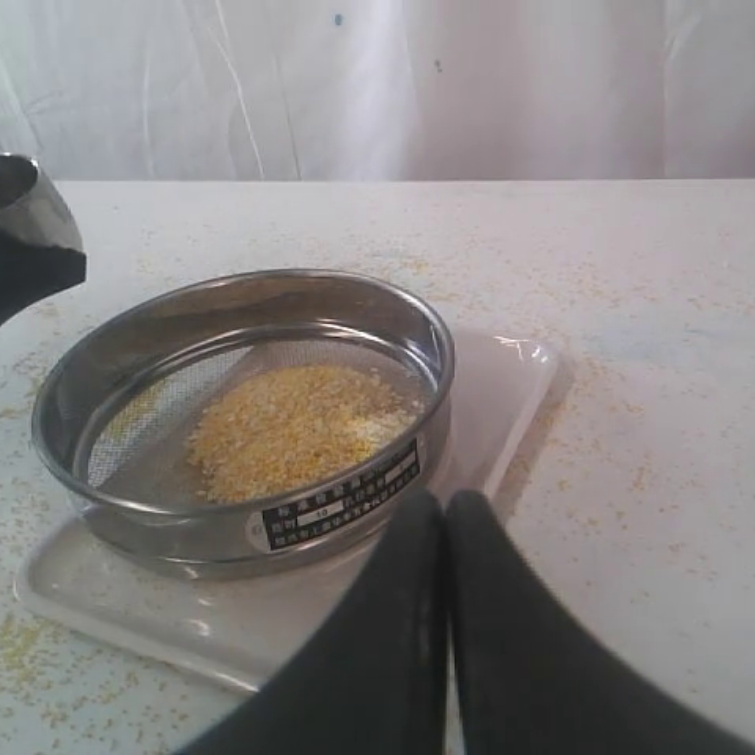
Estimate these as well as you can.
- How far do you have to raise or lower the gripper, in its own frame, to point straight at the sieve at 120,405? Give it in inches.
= down by 4.3
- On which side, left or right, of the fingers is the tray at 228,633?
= left
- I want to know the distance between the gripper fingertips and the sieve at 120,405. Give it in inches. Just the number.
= 14.1
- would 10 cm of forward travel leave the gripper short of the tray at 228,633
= Yes.
